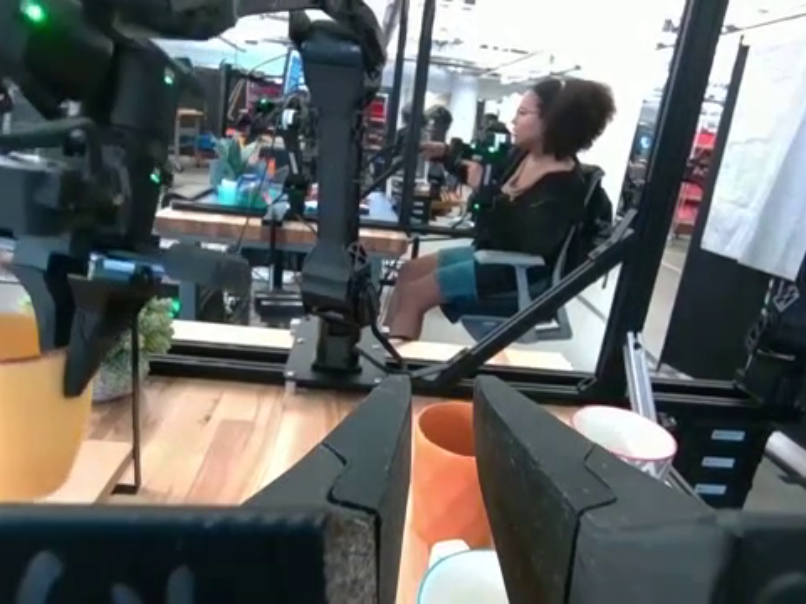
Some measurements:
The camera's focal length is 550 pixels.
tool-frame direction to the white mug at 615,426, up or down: down
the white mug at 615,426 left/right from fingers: right 176 millimetres
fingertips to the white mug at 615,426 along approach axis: 311 millimetres
